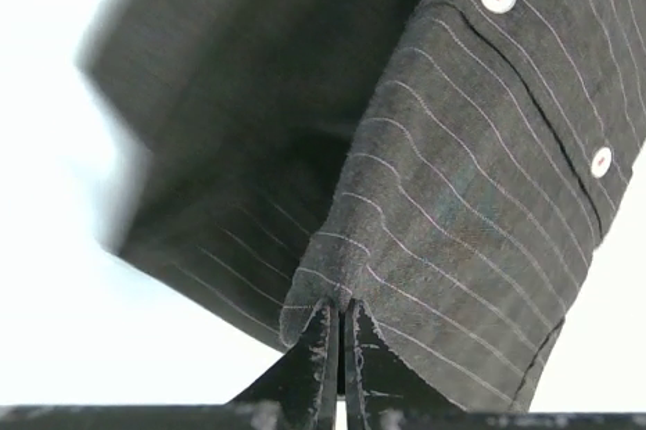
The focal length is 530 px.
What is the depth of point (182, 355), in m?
0.23
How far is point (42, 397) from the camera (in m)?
0.20
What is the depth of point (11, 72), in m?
0.19
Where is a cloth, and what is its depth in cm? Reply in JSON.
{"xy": [376, 139], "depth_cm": 15.9}
